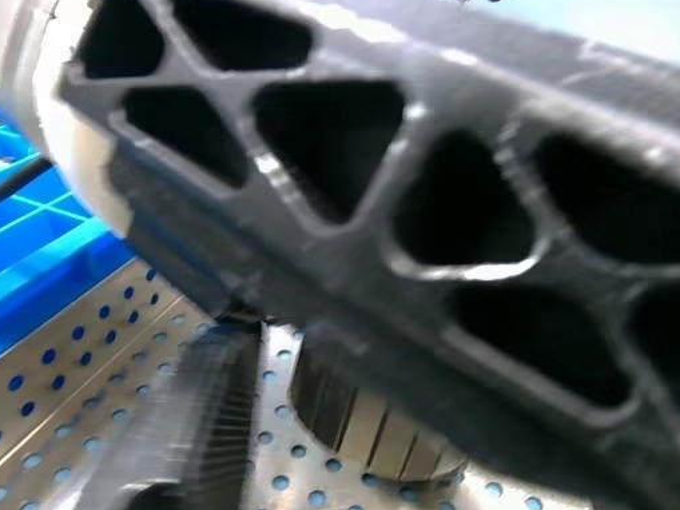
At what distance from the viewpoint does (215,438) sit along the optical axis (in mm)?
67

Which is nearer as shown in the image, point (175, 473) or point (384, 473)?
point (175, 473)

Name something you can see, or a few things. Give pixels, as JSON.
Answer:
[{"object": "roller", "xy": [370, 427]}]

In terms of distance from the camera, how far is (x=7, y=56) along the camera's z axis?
0.094 m

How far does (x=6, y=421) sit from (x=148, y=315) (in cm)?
8.0

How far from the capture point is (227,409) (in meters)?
0.072

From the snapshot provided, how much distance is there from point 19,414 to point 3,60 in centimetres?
16.6

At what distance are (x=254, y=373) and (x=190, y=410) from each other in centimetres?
1.9

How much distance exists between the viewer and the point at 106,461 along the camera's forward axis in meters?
0.062

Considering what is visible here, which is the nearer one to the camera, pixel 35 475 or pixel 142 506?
pixel 142 506

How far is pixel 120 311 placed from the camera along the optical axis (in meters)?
0.247

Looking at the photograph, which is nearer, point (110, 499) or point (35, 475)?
point (110, 499)

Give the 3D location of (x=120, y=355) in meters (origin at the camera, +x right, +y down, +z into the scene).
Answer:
(-0.105, 0.049, 0.250)

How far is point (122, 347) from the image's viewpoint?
0.252m

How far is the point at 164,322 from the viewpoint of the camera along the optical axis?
268 millimetres

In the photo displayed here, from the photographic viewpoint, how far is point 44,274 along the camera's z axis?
0.674 feet

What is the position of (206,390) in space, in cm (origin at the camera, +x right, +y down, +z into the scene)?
(-1.8, 1.9, 7.2)

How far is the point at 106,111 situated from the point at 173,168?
12 millimetres
